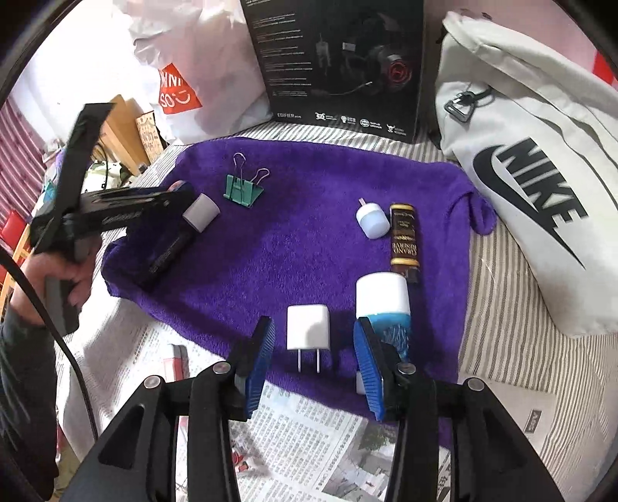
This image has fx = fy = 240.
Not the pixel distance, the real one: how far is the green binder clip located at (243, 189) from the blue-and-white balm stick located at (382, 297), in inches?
7 in
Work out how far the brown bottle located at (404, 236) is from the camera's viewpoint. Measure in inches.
7 in
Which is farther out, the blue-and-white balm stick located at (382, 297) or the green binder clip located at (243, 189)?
the green binder clip
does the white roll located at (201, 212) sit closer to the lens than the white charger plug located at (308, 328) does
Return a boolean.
false
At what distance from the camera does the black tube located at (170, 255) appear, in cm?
21 cm
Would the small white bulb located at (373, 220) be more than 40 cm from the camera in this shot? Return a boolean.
false
